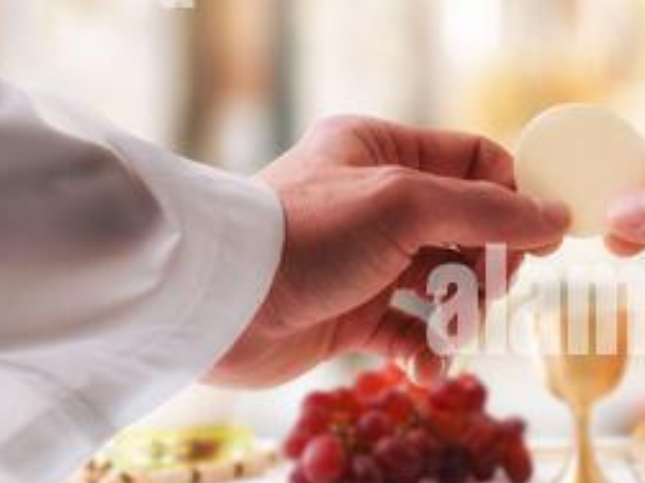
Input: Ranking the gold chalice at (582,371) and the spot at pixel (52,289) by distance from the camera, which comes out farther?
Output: gold chalice at (582,371)
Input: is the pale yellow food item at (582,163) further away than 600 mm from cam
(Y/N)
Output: Y
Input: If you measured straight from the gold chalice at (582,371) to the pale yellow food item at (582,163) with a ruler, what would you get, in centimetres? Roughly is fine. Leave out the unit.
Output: 18
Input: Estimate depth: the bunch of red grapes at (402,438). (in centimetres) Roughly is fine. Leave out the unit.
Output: 135
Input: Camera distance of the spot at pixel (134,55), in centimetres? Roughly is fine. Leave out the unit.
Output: 185
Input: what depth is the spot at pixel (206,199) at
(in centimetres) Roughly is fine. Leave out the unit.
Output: 110
